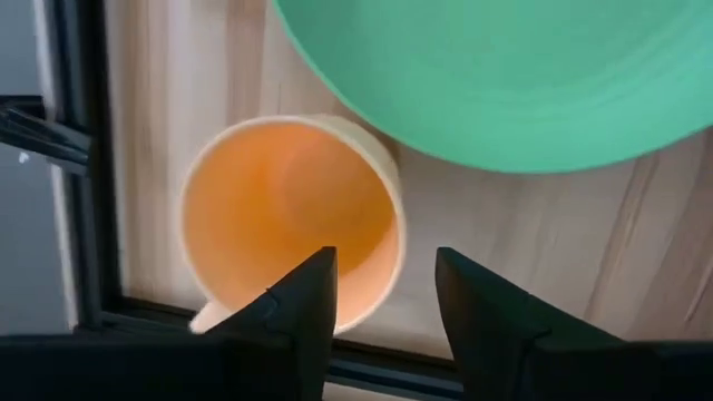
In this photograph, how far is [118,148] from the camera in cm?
22.6

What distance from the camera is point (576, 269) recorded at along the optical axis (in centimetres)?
20.9

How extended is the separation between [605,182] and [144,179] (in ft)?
0.898

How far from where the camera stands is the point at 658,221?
19.5 centimetres

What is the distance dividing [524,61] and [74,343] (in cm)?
20.2

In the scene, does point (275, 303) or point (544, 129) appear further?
point (544, 129)

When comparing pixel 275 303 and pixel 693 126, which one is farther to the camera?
pixel 693 126

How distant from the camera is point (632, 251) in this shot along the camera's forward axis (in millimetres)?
201

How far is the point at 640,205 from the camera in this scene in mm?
195

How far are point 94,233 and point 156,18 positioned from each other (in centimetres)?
13.5

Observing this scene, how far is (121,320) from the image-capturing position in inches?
9.37

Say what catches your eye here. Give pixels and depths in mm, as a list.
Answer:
- orange cup (283, 212): 215 mm

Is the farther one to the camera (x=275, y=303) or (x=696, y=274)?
(x=696, y=274)

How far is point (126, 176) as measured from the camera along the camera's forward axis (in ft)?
0.755

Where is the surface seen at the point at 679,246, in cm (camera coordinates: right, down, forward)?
(17.7, 2.4, 19.7)

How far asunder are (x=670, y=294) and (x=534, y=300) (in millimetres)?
198

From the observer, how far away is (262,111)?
209 millimetres

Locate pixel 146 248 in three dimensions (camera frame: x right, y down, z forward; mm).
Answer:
(-144, 31, 243)
